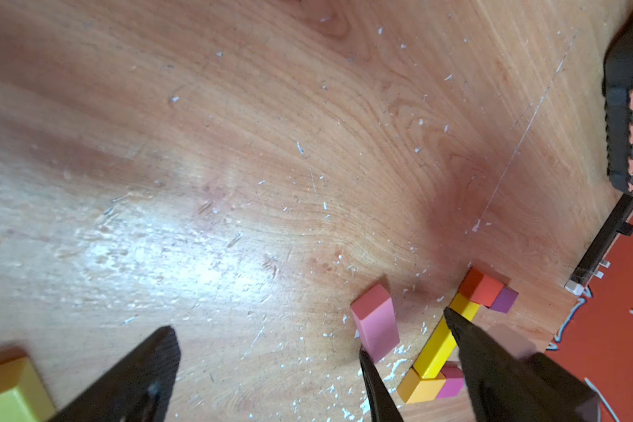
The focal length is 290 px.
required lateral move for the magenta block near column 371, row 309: Right
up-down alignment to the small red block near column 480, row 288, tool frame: Down 13.6 cm
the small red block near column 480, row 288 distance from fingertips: 26.1 cm
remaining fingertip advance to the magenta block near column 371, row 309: 8.5 cm
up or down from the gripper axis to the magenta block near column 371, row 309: Down
